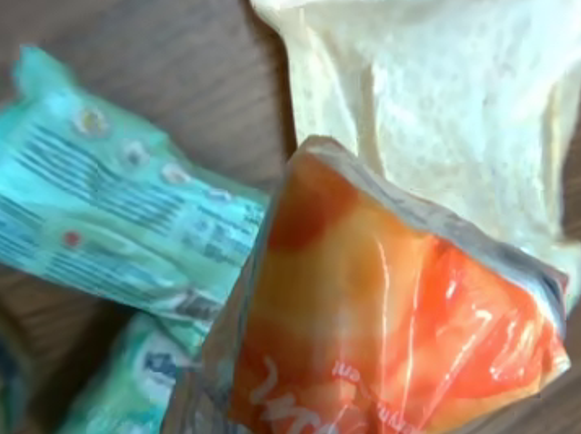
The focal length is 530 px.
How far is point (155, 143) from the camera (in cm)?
19.4
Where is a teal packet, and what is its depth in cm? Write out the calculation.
Location: (75, 200)
Opposite edges: (56, 281), (155, 128)
Span in the image = sqrt((155 - 56)^2 + (281 - 128)^2) = 182 px
Physical span: about 6.7 cm
Depth = focal length * physical span / span in the image = 530 * 6.7 / 182 = 19.5 cm
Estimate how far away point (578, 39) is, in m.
0.235
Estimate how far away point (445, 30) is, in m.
0.218
